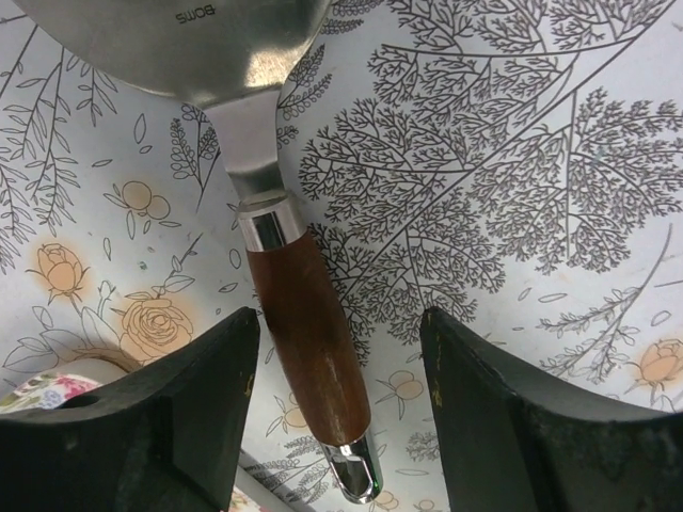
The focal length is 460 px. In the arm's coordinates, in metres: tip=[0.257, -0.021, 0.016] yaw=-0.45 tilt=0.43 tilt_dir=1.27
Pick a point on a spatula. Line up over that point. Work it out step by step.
Spatula: at (209, 52)
Going straight down, the gripper lands at: (339, 317)
Gap right in the picture ≈ -0.033 m
Gap up in the picture ≈ 0.078 m
Picture right, in the arm's axes = (cos(yaw), sin(yaw)) = (cos(-0.45), sin(-0.45)) = (0.900, -0.435)
Picture up, in the arm's axes = (-sin(yaw), cos(yaw)) = (0.435, 0.900)
Move = gap right × picture right + gap up × picture up = -0.033 × (0.900, -0.435) + 0.078 × (0.435, 0.900) = (0.004, 0.085) m
New position = tip + move = (0.257, -0.021) + (0.004, 0.085) = (0.261, 0.064) m
Distance to move = √(0.004² + 0.085²) = 0.085 m
Lined up already (within 0.02 m)? 0.085 ≥ 0.02, so no
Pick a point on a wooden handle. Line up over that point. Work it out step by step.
Wooden handle: at (298, 296)
Going straight down, the gripper lands at: (339, 317)
Gap right in the picture ≈ -0.012 m
Gap up in the picture ≈ 0.010 m
Picture right, in the arm's axes = (cos(yaw), sin(yaw)) = (cos(-0.45), sin(-0.45)) = (0.900, -0.435)
Picture up, in the arm's axes = (-sin(yaw), cos(yaw)) = (0.435, 0.900)
Move = gap right × picture right + gap up × picture up = -0.012 × (0.900, -0.435) + 0.010 × (0.435, 0.900) = (-0.006, 0.014) m
New position = tip + move = (0.257, -0.021) + (-0.006, 0.014) = (0.251, -0.007) m
Distance to move = √((-0.006)² + 0.014²) = 0.015 m
Lined up already (within 0.02 m)? 0.015 < 0.02, so yes
